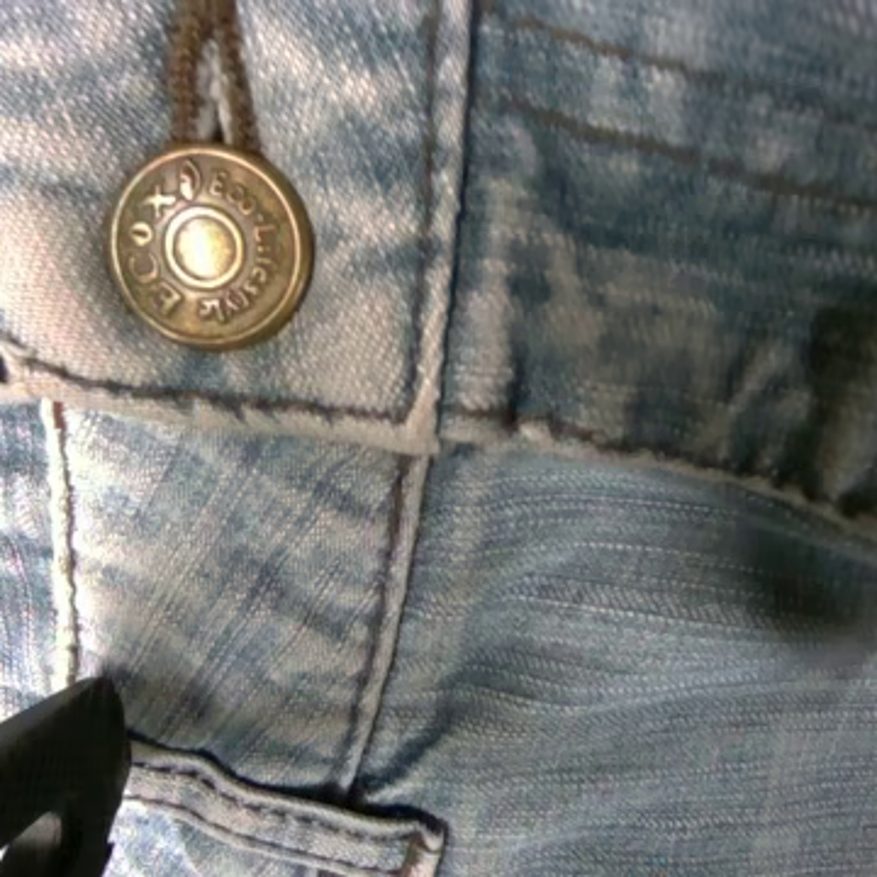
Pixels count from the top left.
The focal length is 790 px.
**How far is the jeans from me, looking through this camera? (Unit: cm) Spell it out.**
nine centimetres

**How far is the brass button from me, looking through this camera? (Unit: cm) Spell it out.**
eight centimetres

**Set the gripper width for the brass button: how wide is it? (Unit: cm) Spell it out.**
two centimetres

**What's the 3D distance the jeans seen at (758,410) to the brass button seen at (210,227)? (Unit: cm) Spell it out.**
six centimetres

